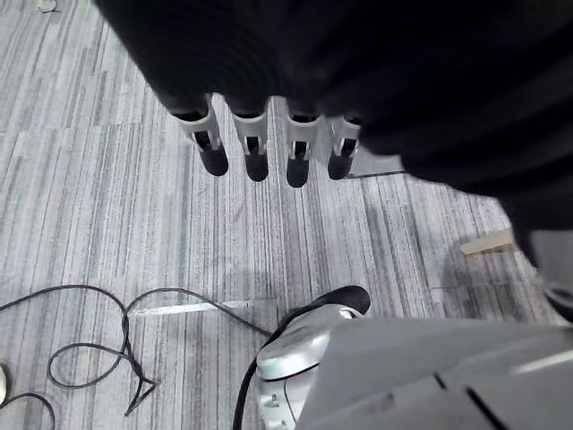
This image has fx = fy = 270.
Based on this photo, what's the distance between the point at (273, 260) and the point at (410, 383)? (in cm) Write numbers in words. Forty-three centimetres.
Based on this photo, what's the distance between the point at (367, 74) and the point at (550, 67)? (in cm) Write numbers in words. Six centimetres.
Based on this photo, what's the distance between the point at (336, 402) and the point at (310, 86)? (in cm) Write numbers in words. Eighteen centimetres.
How far is the point at (550, 67) from me, looking through this camera? (in cm) Write numbers in words. Eight centimetres.
Say which is more distant from the camera: the point at (410, 383) or the point at (161, 80). The point at (410, 383).
I'd like the distance from the camera to the point at (367, 74). (in cm) Write numbers in words. Seven centimetres.
Is the point at (310, 86) more remote from the camera than the point at (336, 402)? No.
What distance is the point at (273, 260) from the camera at? (in cm) Write numbers in words. Fifty-seven centimetres.
